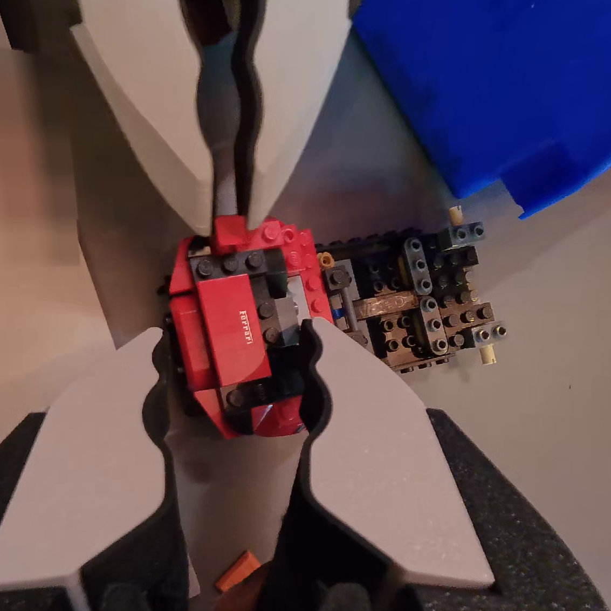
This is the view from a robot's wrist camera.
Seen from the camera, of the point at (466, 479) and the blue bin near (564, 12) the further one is the blue bin near (564, 12).
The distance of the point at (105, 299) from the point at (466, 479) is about 12 centimeters.
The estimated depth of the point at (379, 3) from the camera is 18 centimeters.
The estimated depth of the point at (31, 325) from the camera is 13 centimeters.
